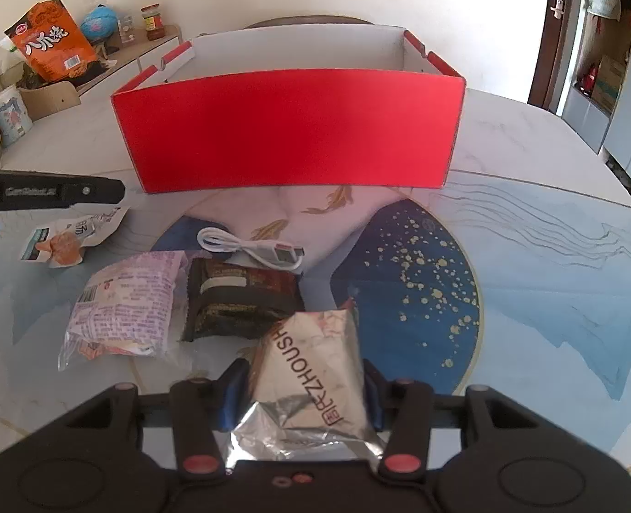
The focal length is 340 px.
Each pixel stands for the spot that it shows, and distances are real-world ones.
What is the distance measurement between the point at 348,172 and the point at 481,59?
42.98 inches

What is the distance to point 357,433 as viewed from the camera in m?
0.096

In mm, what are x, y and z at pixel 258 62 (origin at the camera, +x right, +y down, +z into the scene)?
(-71, -254, 389)

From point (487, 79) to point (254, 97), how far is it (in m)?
1.169

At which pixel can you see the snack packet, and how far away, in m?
(311, 376), 0.108 m

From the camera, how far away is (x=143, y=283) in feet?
0.569

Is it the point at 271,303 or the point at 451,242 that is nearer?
the point at 271,303

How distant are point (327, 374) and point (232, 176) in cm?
22.5

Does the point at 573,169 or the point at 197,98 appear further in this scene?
the point at 573,169

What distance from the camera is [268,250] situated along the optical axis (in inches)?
8.83

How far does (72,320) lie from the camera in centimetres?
15.9

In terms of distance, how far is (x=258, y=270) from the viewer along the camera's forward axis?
0.617ft

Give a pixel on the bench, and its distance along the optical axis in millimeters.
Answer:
[540, 271], 229 millimeters

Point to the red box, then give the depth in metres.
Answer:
(288, 132), 0.255 metres

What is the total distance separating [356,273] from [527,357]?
0.129 m

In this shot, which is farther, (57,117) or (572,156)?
(57,117)

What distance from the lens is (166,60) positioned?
0.304 meters

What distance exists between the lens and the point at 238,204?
0.927ft

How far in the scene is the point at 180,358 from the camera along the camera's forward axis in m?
0.185

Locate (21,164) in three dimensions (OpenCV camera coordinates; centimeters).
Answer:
(-51.0, -17.8, 41.7)
